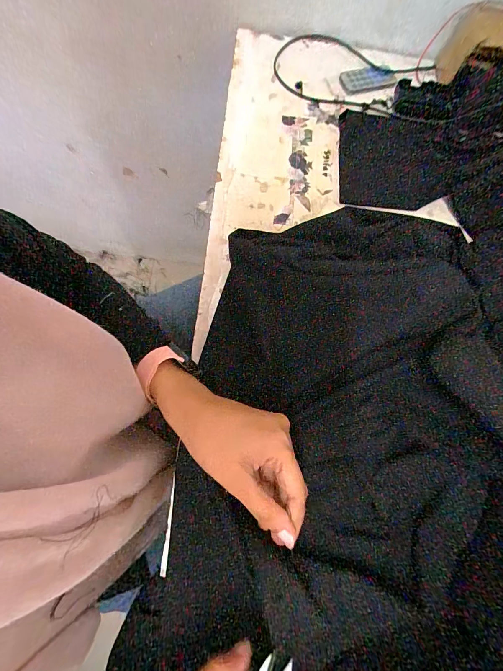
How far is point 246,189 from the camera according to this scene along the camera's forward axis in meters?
0.405

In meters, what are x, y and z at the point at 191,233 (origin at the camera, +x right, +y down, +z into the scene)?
(-0.090, -0.153, 0.468)

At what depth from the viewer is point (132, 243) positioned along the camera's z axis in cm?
48.7

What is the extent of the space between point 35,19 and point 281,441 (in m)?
0.351

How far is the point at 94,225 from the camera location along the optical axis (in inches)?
18.02

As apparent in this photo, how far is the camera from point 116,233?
1.546ft

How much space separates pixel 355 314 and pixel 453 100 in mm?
342

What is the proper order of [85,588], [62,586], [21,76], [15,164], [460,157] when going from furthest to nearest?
[460,157]
[15,164]
[21,76]
[85,588]
[62,586]

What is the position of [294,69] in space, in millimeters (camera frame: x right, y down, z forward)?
(61, -373, 438)

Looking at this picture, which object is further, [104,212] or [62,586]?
[104,212]

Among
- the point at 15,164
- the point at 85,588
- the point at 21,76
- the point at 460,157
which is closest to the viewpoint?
the point at 85,588

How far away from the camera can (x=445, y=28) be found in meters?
0.423

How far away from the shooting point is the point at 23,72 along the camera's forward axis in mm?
276

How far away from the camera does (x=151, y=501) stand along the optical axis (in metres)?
0.288

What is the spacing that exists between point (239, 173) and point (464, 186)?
0.297m

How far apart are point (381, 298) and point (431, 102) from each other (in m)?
0.309

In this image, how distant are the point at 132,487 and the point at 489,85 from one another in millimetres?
628

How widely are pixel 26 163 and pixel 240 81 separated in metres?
0.315

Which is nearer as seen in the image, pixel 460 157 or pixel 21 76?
pixel 21 76

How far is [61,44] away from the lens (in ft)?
0.789

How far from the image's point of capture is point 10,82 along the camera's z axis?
0.942 feet

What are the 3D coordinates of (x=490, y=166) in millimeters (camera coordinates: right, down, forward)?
(314, -222, 411)
